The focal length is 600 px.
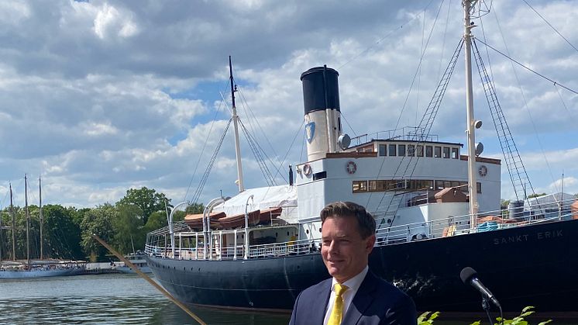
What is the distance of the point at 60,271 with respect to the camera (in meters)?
77.2

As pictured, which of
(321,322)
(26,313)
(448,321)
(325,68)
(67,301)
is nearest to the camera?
(321,322)

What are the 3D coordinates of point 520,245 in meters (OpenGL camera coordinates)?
(6.28, -2.25, -16.25)

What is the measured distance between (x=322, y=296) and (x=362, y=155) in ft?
62.5

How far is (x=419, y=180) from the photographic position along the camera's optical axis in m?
22.6

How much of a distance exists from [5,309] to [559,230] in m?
29.1

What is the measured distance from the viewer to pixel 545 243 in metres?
16.1

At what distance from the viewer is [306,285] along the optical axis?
63.6ft

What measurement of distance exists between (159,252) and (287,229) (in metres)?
10.3

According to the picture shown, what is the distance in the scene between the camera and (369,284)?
10.5ft

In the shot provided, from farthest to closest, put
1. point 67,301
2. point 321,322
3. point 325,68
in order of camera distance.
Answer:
point 67,301
point 325,68
point 321,322

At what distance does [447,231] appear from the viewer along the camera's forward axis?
18.4 m

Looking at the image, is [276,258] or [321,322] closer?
[321,322]

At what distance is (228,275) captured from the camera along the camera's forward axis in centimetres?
2225

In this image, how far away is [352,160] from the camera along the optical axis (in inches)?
872

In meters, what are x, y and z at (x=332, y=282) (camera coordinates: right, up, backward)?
(0.24, -0.68, -3.38)

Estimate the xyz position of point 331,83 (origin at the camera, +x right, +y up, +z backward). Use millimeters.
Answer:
(1809, 3386, -25656)

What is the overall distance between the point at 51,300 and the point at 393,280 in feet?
89.8

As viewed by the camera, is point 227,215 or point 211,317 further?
point 227,215

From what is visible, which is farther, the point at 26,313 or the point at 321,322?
the point at 26,313

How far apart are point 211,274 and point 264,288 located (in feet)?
11.1

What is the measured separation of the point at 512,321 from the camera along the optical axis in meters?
5.54

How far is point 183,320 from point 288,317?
5.09 meters
